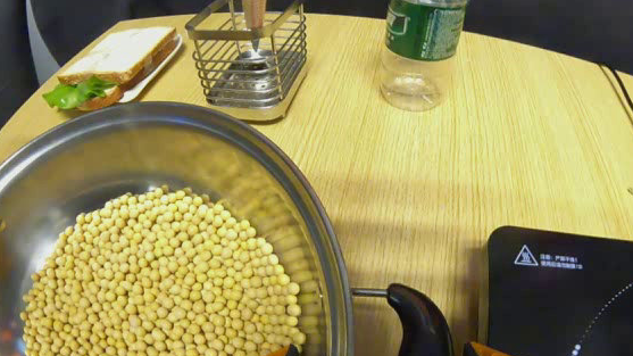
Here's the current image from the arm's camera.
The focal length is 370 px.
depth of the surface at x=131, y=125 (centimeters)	21.1
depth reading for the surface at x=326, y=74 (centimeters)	36.6
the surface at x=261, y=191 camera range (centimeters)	20.6
